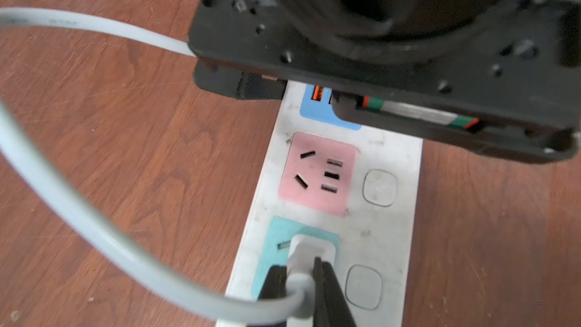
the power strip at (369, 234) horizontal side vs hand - right
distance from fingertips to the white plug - 1.3 centimetres
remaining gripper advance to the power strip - 3.2 centimetres
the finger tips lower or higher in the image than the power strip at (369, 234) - lower
